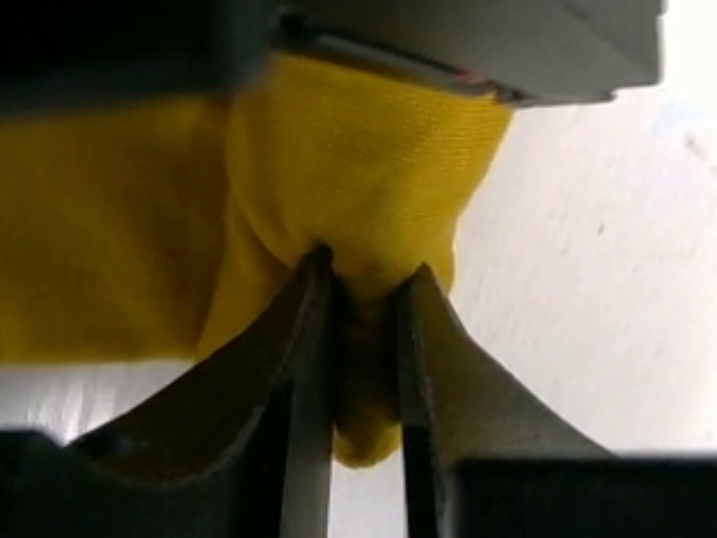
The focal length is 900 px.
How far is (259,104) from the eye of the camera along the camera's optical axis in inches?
5.54

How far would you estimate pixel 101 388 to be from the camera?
15.9 centimetres

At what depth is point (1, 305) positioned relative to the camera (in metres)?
0.15

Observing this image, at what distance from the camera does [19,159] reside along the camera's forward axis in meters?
0.14

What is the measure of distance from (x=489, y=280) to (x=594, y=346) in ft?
0.12

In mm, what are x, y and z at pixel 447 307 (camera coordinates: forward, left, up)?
(117, -12, -5)

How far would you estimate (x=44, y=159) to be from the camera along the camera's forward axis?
0.14 meters

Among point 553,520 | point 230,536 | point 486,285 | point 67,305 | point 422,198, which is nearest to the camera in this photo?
point 553,520

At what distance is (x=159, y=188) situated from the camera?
14.8cm

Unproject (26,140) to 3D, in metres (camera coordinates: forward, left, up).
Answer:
(0.139, 0.051, 0.020)

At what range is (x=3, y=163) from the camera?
0.462ft

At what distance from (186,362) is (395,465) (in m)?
0.05

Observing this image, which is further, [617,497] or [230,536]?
[230,536]

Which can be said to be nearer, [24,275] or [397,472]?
[24,275]

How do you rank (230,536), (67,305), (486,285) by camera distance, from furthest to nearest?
(486,285), (67,305), (230,536)

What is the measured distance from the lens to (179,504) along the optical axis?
0.05m

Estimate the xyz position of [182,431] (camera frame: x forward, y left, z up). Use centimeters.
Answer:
(8.1, 1.5, -1.4)

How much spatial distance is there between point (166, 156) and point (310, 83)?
0.03 m

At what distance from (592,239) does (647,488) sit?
0.17m

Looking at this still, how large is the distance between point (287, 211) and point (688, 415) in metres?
0.14

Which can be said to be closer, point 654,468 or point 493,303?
point 654,468

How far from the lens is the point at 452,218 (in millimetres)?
133

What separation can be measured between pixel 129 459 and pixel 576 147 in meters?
0.14
